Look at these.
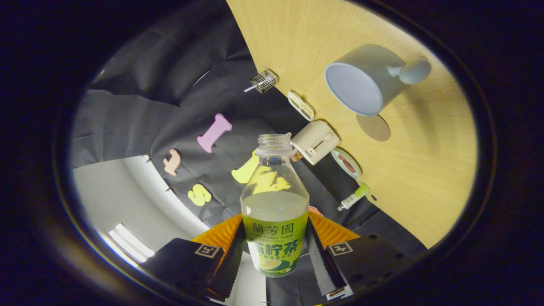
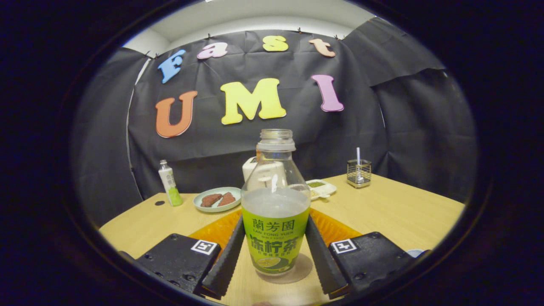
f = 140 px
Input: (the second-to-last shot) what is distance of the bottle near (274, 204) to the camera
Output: 98 mm
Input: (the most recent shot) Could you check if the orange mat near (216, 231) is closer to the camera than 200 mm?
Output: yes
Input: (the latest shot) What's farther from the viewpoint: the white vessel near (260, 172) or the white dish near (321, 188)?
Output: the white dish
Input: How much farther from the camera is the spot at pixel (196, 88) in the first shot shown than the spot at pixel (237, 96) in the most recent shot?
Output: 156 mm
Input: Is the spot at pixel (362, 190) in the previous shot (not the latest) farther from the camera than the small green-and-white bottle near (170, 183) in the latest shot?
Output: yes
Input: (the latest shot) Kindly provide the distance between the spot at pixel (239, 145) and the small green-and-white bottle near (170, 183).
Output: 369 mm
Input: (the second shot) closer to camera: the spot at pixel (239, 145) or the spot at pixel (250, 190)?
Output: the spot at pixel (250, 190)
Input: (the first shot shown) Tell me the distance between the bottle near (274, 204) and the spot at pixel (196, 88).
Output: 1102 mm
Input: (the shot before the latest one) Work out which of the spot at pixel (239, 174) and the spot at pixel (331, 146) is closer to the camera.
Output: the spot at pixel (331, 146)
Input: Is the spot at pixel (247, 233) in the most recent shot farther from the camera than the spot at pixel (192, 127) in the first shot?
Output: no
